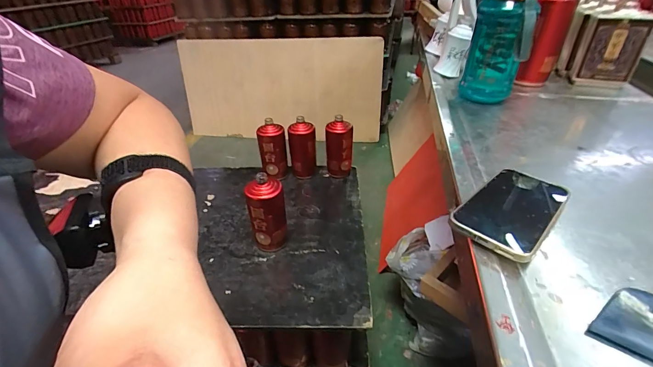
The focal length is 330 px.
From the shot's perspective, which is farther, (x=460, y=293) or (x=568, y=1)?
(x=568, y=1)

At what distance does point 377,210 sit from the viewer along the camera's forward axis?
141.0 cm

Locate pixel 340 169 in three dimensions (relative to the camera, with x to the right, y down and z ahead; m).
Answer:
(0.044, -0.044, 1.013)

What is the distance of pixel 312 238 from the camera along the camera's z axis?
816 millimetres

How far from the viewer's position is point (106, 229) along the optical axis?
0.247m

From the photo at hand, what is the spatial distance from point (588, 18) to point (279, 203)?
2.477 ft

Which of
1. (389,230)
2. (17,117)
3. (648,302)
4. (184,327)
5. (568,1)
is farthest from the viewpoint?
(389,230)

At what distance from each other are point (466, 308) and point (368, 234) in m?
0.702

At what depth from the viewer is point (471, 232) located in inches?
11.86

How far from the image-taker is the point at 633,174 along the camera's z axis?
42.7 cm

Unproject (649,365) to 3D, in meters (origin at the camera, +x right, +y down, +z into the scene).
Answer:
(0.216, 0.122, 0.220)

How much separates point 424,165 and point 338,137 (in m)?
0.475

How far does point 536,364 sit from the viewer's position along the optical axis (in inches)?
8.46

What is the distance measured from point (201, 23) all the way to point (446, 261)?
1712 mm

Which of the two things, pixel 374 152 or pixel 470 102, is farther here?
pixel 374 152

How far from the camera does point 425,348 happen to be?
2.877 ft

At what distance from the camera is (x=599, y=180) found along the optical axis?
16.63 inches

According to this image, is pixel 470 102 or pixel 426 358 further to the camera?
pixel 426 358

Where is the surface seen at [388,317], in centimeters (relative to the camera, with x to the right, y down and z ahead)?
(18.6, 40.1, 98.3)

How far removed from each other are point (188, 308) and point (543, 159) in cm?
48.4

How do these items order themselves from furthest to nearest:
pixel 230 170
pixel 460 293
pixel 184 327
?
pixel 230 170, pixel 460 293, pixel 184 327

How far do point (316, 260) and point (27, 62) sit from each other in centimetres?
62.4

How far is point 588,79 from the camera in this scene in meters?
0.699
